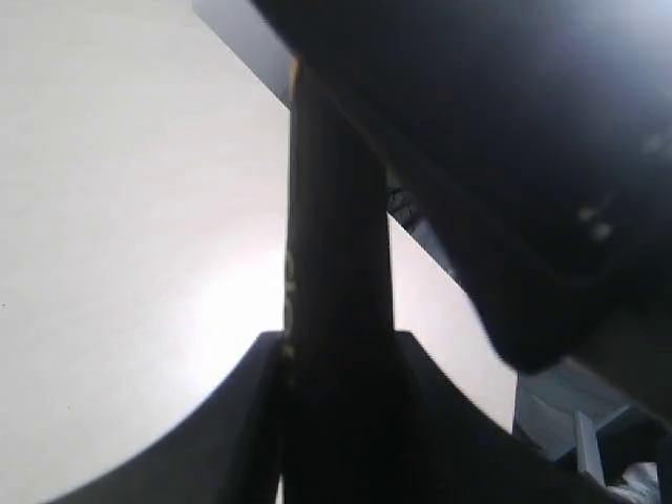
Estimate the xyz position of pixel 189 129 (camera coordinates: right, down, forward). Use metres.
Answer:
(-0.147, -0.101, 0.528)

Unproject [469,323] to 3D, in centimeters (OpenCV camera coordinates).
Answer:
(17.6, 12.4, 67.3)

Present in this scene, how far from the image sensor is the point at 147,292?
0.349 meters

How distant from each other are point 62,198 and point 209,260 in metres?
0.112

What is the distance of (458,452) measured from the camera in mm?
70

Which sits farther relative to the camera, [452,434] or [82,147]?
[82,147]

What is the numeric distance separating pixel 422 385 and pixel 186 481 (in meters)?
0.043

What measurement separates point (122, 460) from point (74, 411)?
3.5 centimetres

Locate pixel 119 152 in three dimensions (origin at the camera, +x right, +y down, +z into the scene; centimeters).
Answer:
(-17.7, -6.3, 42.9)

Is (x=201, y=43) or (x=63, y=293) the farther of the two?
(x=201, y=43)

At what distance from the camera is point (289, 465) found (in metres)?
0.087

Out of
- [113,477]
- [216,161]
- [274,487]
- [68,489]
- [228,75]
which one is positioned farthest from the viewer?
[228,75]

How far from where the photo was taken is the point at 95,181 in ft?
1.273

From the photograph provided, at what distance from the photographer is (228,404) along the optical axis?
0.083 meters

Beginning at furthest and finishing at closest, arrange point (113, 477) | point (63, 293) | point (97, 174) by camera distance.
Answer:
1. point (97, 174)
2. point (63, 293)
3. point (113, 477)

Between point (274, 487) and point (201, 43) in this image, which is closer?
point (274, 487)

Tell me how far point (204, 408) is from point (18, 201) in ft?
1.024

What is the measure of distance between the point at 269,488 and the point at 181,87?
1.802 ft

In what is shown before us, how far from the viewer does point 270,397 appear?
3.50 inches

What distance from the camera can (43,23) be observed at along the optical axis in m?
0.490

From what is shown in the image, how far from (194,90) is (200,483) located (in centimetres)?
58.4

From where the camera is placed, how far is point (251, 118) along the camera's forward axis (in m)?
0.644

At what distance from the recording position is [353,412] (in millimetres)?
85
